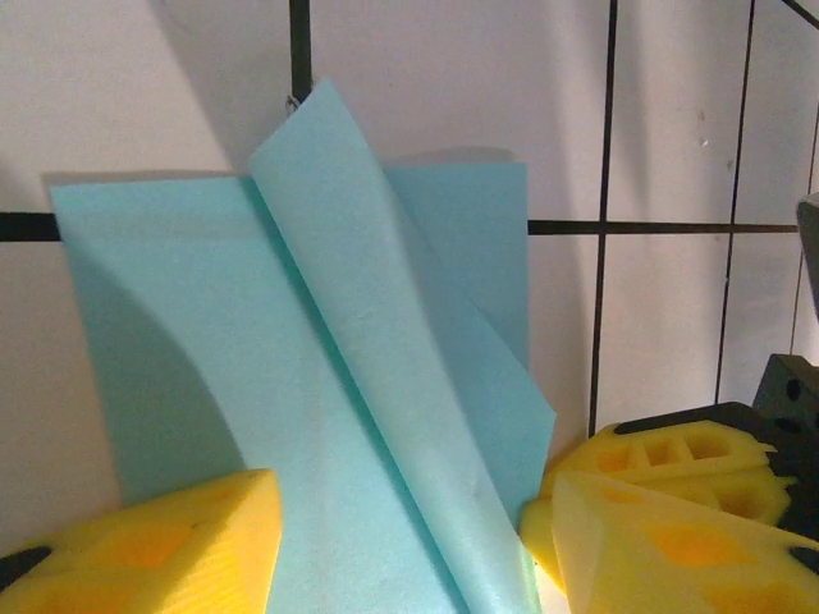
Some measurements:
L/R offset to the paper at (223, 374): left 3 cm
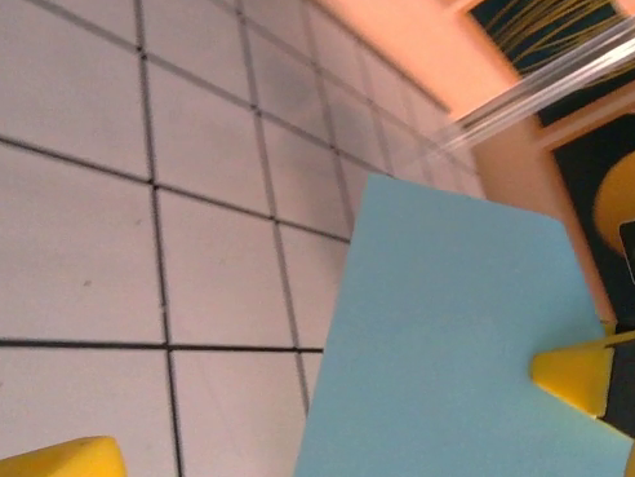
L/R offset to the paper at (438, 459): right 3 cm
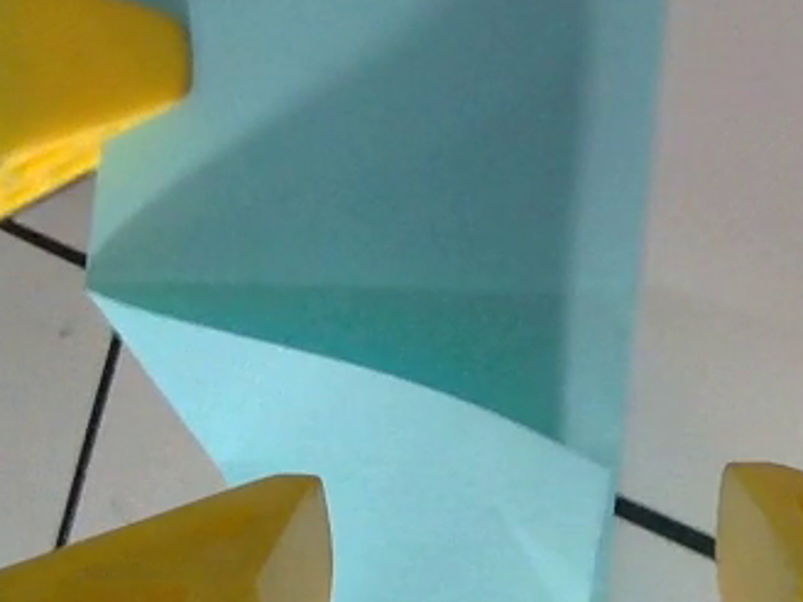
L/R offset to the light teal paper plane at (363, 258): left 3 cm
